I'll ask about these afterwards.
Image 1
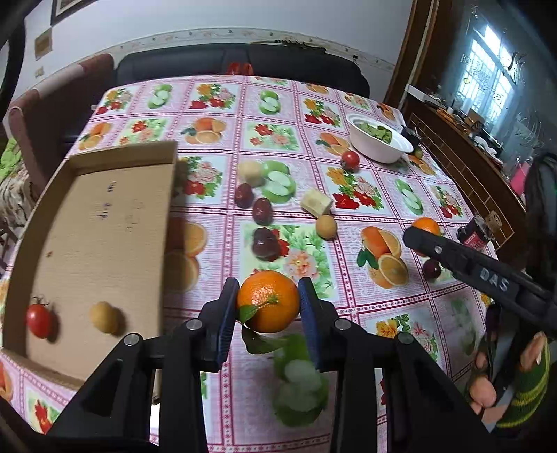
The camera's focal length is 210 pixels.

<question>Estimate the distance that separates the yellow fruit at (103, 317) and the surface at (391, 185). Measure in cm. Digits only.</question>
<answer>44.0</answer>
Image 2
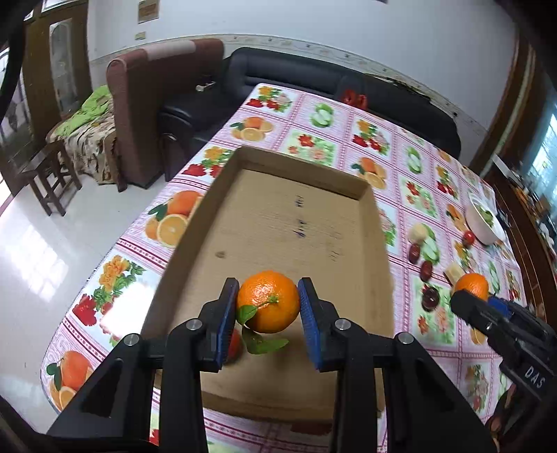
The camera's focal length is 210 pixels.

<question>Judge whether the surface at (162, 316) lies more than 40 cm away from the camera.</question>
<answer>no</answer>
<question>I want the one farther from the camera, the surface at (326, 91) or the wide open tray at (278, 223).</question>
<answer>surface at (326, 91)</answer>
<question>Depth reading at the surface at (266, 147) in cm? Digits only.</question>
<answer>35.9</answer>
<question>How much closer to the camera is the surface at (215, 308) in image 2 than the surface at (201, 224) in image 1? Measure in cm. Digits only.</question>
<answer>13.7</answer>
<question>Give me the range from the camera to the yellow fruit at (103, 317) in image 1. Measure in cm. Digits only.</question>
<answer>12.6</answer>
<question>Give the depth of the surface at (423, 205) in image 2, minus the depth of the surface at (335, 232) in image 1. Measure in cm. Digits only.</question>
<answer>10.9</answer>
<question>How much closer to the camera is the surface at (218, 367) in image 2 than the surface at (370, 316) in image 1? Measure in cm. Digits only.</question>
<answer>12.1</answer>
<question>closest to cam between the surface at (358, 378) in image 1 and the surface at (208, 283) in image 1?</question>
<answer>surface at (358, 378) in image 1</answer>
